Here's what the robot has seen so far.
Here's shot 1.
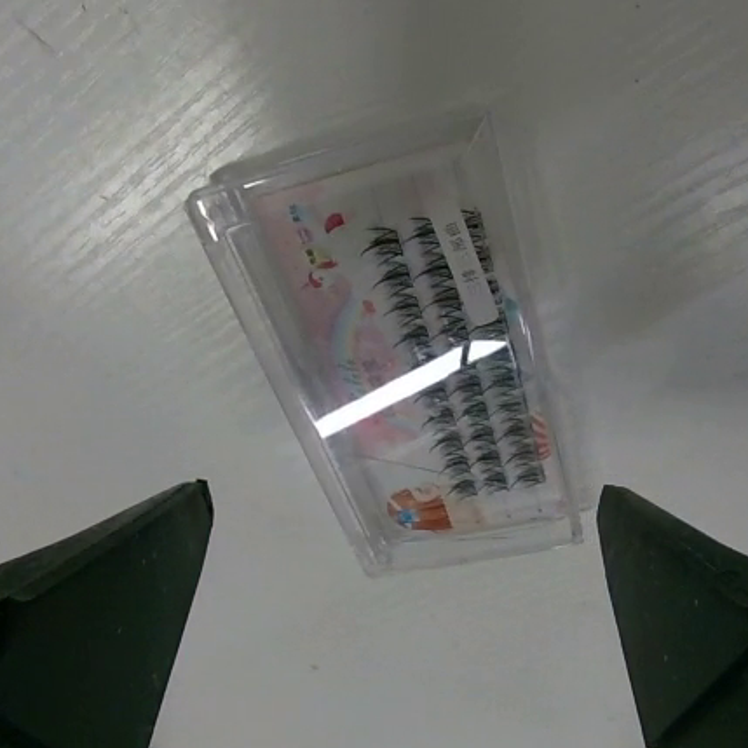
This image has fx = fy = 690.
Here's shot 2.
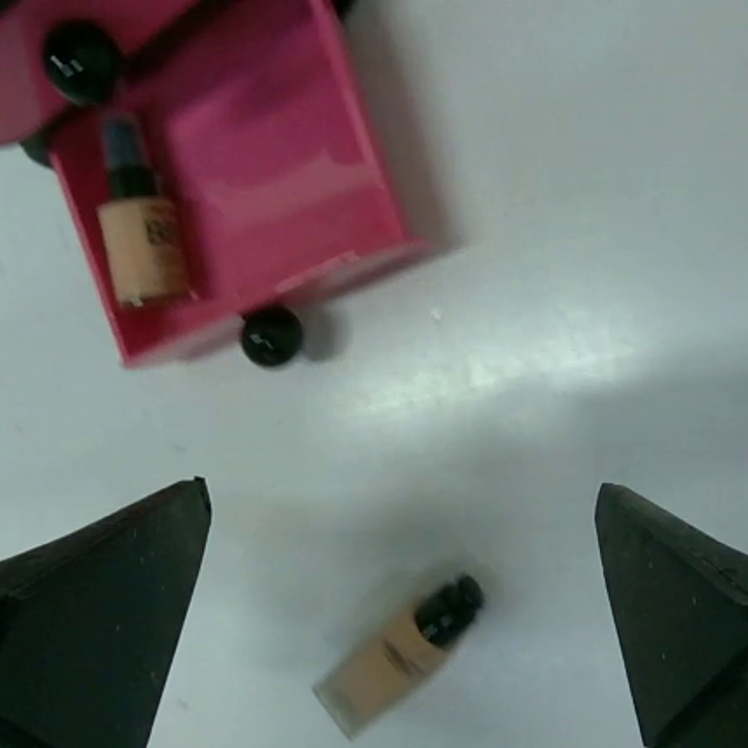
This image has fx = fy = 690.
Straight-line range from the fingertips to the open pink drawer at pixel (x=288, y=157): 25 centimeters.
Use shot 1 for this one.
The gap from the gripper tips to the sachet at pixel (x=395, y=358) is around 4 centimeters.
